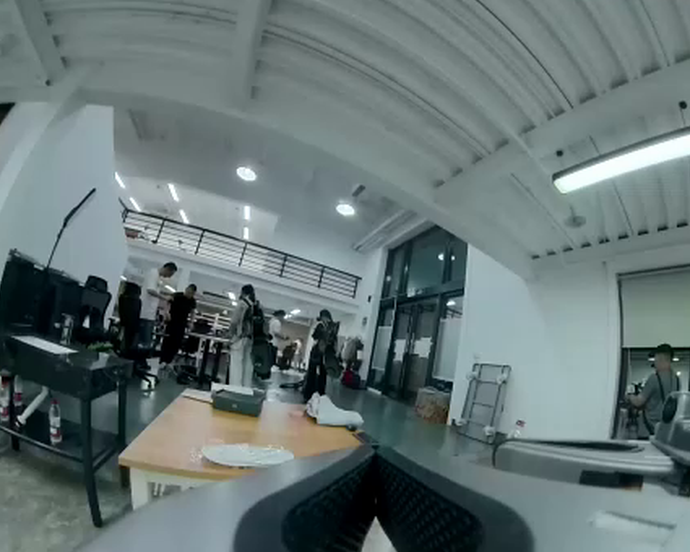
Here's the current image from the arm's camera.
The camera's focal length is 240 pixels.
<question>Which is closer: the bag located at x=325, y=411, the spot at x=593, y=357?
Options: the spot at x=593, y=357 | the bag located at x=325, y=411</question>
<answer>the bag located at x=325, y=411</answer>
<question>For the spot at x=426, y=307 and the spot at x=276, y=189, which is farther from the camera?
Options: the spot at x=276, y=189 | the spot at x=426, y=307</question>
<answer>the spot at x=276, y=189</answer>
<question>Is the distance from the camera to the spot at x=491, y=207 greater than the distance to the spot at x=512, y=166?
Options: Yes | No</question>
<answer>Yes</answer>
<question>which of the spot at x=565, y=403 and the spot at x=288, y=234 does the camera see from farther away
Options: the spot at x=565, y=403 | the spot at x=288, y=234</question>
<answer>the spot at x=288, y=234</answer>
